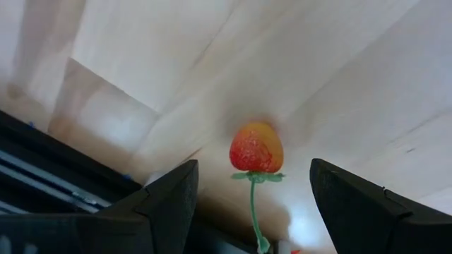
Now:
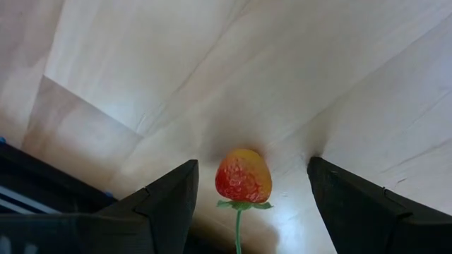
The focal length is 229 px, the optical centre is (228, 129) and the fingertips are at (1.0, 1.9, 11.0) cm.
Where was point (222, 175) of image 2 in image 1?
[237, 147]
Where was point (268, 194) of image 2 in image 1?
[281, 163]
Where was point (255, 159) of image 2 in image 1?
[267, 131]
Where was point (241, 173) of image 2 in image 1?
[254, 143]
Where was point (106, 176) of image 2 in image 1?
[125, 158]
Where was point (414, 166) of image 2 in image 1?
[419, 136]
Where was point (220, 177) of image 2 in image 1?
[234, 149]
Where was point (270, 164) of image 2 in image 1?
[281, 137]
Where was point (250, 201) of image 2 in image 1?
[263, 170]
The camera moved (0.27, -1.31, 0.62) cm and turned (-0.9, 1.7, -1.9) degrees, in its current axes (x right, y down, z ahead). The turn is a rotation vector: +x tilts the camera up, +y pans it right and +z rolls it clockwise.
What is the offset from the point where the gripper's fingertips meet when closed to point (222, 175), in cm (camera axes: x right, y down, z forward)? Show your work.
Match in image 1: (237, 147)
Lens distortion: small
Without the rotation = (237, 147) rotated by (0.9, -1.7, 1.9) degrees = (230, 144)
Disparity in y = 144 − 175 = -31 px
Pixels from centre = 144 − 129 = 15 px
Depth = (focal length × move down − pixels from centre × move ahead) ÷ disparity = (229 × (-1.31) − 15 × 0.62) ÷ (-31) = (-299.99 − 9.3) ÷ (-31) = -309.29 ÷ (-31) = 10.0 cm
Right of the camera = (x − centre x) × depth ÷ focal length = (222 − 228) × 10.0 ÷ 229 = -0.3 cm
Down from the camera = (y − centre y) × depth ÷ focal length = (175 − 129) × 10.0 ÷ 229 = 2.0 cm
From the fingertips = (right, down, depth) − fingertips = (-0.3, 2.0, 10.0) − (1.0, 1.9, 11.0) = (-1.3, 0.1, -1.0) cm
Between the fingers? yes
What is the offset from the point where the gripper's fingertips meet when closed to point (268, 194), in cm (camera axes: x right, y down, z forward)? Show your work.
Match in image 1: (281, 163)
Lens distortion: small
Without the rotation = (281, 163) rotated by (0.9, -1.7, 1.9) degrees = (273, 161)
Disparity in y = 161 − 194 = -33 px
Pixels from centre = 161 − 129 = 32 px
Depth = (focal length × move down − pixels from centre × move ahead) ÷ disparity = (229 × (-1.31) − 32 × 0.62) ÷ (-33) = (-299.99 − 19.84) ÷ (-33) = -319.83 ÷ (-33) = 9.7 cm
Right of the camera = (x − centre x) × depth ÷ focal length = (268 − 228) × 9.7 ÷ 229 = 1.7 cm
Down from the camera = (y − centre y) × depth ÷ focal length = (194 − 129) × 9.7 ÷ 229 = 2.8 cm
From the fingertips = (right, down, depth) − fingertips = (1.7, 2.8, 9.7) − (1.0, 1.9, 11.0) = (0.7, 0.9, -1.3) cm
Between the fingers? yes
